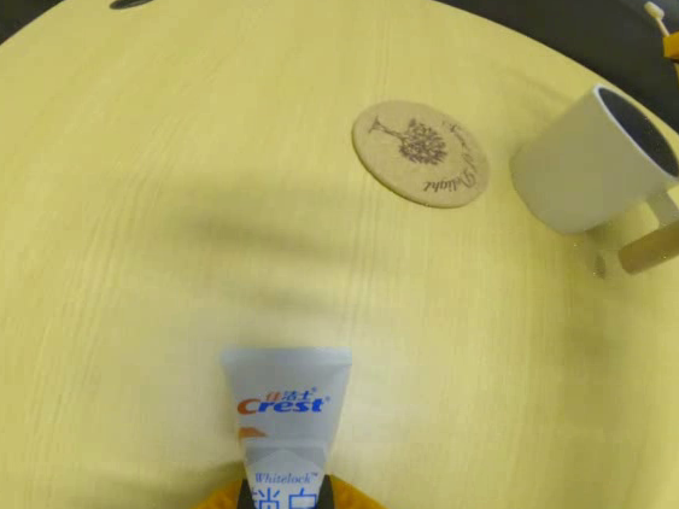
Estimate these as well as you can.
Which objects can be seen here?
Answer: Toothpaste tube, white mug, round coaster, table, part of a gripper
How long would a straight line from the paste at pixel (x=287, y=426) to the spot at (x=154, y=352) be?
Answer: Approx. 83 millimetres
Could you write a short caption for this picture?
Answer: A gripper holds a tube of toothpaste above a pale wooden table with a mug and a coaster.
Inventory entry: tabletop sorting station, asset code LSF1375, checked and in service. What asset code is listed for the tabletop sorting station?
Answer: LSF1375
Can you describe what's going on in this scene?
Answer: The camera looks down on a light wood-grain table with a curved edge. A Crest toothpaste tube is at the gripper at the bottom, while a round coaster with a tree design and a white mug with a dark interior are farther away. Something orange and a pale brush-like item peek in at the top right corner.
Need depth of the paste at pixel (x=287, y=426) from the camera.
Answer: Approx. 120 millimetres
